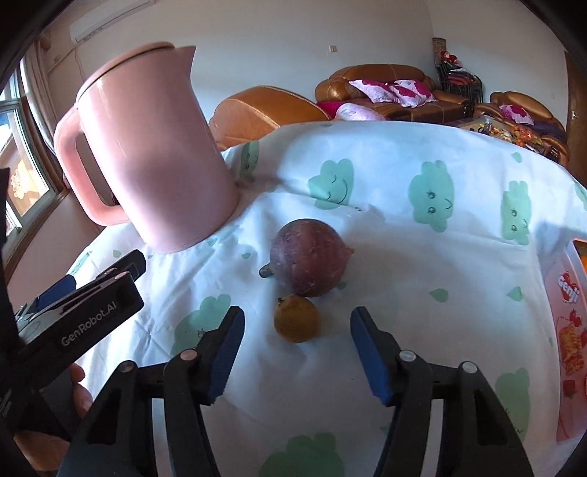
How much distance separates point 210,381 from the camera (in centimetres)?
6.5

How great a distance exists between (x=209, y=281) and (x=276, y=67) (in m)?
2.403

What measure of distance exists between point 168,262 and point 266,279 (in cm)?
12.3

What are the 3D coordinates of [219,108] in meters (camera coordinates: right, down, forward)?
(-0.486, -0.914, 1.154)

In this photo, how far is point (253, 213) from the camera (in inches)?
8.68

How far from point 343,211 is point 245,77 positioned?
223.5cm

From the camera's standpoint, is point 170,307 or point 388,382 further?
point 170,307

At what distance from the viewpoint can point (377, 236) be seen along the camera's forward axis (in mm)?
170

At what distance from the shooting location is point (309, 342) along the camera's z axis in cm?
12.7

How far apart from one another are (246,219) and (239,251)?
0.044 meters

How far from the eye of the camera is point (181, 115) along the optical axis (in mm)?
159

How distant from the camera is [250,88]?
3.302 ft

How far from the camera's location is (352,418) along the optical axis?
0.298 feet

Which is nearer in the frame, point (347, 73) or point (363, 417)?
point (363, 417)

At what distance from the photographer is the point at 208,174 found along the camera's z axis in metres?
0.209

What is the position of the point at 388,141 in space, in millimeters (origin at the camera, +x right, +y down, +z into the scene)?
(86, -103, 179)

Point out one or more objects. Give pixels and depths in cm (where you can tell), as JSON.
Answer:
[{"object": "pink kettle", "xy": [146, 147], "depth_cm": 15.0}, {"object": "tin", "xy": [566, 330]}, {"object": "small yellow-brown fruit", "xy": [296, 319], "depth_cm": 11.7}, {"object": "bigger purple fruit", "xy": [307, 257], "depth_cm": 12.0}]

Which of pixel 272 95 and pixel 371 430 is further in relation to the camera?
pixel 272 95
